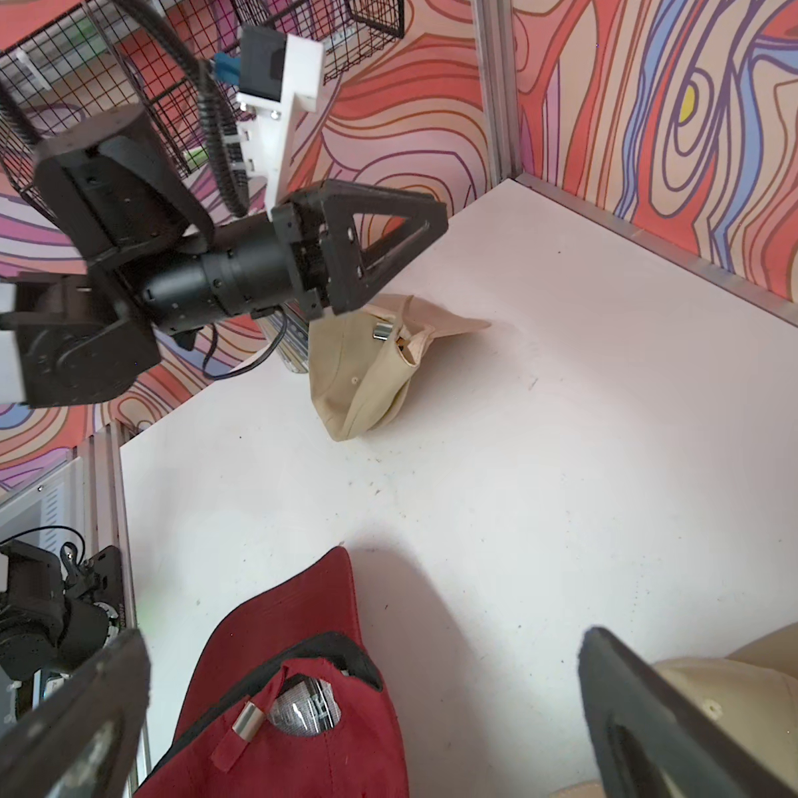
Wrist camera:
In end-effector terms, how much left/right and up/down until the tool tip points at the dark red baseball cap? Left 6.8 cm, down 29.1 cm
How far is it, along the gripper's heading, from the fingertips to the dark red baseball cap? 14.9 cm
